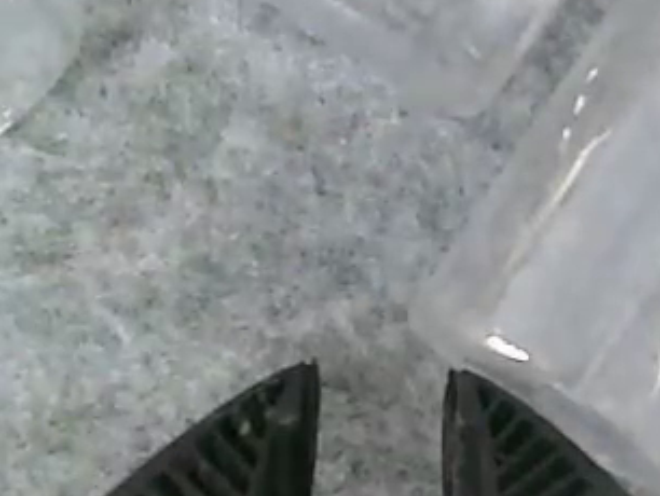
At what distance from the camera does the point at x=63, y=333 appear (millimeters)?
137
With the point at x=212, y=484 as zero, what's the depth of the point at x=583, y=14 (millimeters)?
35
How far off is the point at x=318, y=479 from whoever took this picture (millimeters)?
137
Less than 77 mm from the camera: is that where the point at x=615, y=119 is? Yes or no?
No.
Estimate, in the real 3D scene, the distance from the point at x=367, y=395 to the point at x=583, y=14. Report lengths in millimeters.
64
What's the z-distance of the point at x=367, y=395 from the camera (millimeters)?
137
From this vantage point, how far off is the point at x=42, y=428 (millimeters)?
136
